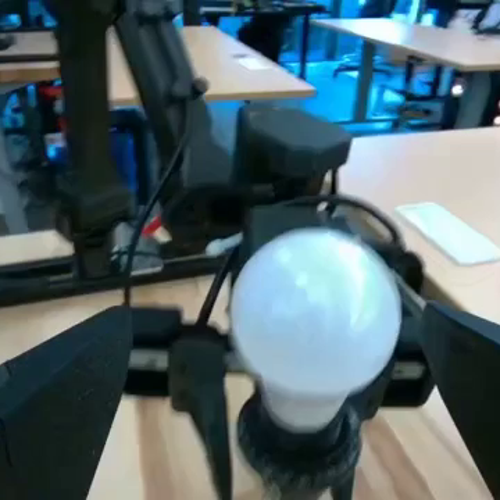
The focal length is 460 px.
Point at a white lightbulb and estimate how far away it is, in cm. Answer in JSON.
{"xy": [315, 299], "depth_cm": 14.2}
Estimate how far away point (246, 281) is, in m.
0.162
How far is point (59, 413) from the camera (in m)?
0.074
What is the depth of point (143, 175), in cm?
236.4
